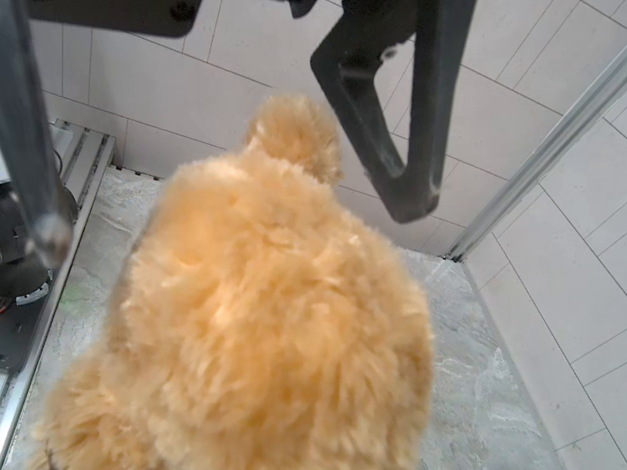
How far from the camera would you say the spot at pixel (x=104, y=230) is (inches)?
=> Approximately 21 in.
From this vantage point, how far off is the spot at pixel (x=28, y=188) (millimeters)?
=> Approximately 64 mm.
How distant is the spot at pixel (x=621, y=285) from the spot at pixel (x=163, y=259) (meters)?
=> Approximately 0.74 m.
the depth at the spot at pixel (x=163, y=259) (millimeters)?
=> Approximately 72 mm.
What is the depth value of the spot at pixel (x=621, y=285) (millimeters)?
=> Approximately 635 mm.
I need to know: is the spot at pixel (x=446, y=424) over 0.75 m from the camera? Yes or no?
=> No.
